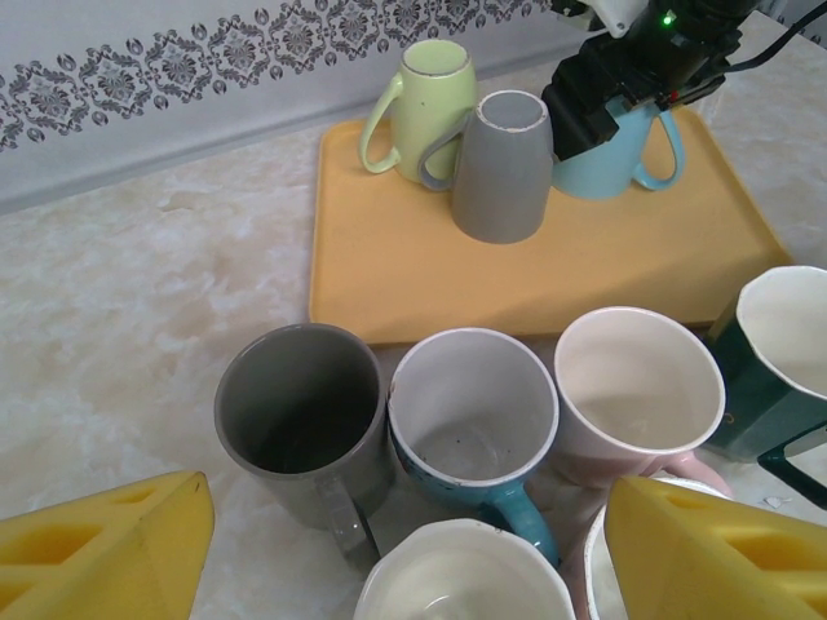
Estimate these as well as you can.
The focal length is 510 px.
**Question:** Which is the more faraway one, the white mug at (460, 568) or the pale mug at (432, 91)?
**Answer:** pale mug

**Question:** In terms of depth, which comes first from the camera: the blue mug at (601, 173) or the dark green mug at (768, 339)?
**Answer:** dark green mug

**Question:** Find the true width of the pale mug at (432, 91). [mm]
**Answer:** 61

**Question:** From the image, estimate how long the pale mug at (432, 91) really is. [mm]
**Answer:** 120

